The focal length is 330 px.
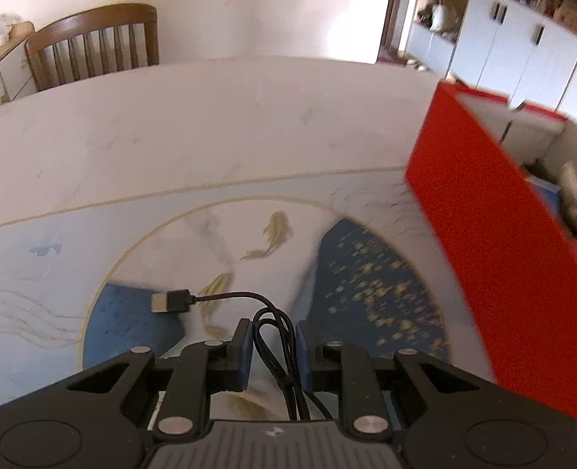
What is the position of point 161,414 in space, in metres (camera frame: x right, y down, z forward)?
(-0.027, 0.038, 0.060)

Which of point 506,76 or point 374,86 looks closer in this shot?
point 374,86

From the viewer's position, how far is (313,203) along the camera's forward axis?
27.6 centimetres

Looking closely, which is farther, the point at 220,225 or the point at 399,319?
the point at 220,225

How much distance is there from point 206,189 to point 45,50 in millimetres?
1007

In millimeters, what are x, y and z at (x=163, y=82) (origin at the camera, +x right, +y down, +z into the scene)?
(-170, -213, 404)

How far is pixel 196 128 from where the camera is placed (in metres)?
0.333

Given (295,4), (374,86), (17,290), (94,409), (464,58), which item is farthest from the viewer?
(464,58)

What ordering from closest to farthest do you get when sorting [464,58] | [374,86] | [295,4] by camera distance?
[374,86], [295,4], [464,58]

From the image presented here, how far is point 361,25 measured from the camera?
107.2 centimetres

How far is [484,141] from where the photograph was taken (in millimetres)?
185

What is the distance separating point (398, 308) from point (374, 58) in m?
1.278

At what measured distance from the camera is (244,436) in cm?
5.5

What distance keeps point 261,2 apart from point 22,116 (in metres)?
0.901

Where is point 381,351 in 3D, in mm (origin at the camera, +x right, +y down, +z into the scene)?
(60, 74, 198)

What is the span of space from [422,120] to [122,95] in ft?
1.305

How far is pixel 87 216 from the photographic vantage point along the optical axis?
245 mm

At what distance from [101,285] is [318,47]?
1203 millimetres

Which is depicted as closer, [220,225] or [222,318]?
[222,318]

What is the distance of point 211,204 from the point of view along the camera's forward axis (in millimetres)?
264

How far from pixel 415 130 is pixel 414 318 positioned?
0.253 m

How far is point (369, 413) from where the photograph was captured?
6.2 centimetres

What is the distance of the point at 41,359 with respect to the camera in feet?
0.542
